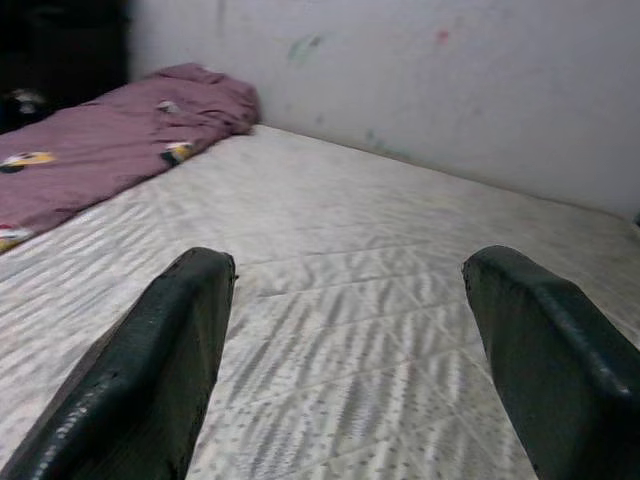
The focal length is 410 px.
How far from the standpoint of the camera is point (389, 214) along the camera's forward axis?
1.004 m

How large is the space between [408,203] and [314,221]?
289 mm

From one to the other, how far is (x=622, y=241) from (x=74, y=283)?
1.249 meters

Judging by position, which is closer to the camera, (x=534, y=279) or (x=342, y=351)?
(x=534, y=279)

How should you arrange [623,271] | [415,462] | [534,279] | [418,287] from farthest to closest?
[623,271]
[418,287]
[415,462]
[534,279]

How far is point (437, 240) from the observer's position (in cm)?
92.9

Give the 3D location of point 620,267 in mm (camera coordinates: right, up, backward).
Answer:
(694, -68, -942)

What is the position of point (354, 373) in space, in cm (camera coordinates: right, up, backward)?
(4.9, -19.2, -57.8)

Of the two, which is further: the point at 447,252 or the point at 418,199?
the point at 418,199

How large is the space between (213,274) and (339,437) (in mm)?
473

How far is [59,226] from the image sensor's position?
0.776m

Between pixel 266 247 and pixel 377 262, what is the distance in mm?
223

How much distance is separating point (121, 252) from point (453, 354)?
596mm

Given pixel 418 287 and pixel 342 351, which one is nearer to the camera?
pixel 342 351

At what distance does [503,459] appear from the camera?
50.2cm

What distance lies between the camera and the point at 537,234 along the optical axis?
1.026 meters

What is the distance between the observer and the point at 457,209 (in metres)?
1.081

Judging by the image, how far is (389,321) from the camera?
680 millimetres

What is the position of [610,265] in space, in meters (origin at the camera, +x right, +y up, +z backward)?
(0.672, -0.063, -0.944)

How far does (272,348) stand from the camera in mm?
596

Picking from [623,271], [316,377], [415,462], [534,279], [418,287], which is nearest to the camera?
[534,279]

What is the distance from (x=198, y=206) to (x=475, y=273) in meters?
0.869

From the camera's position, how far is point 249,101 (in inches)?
54.47
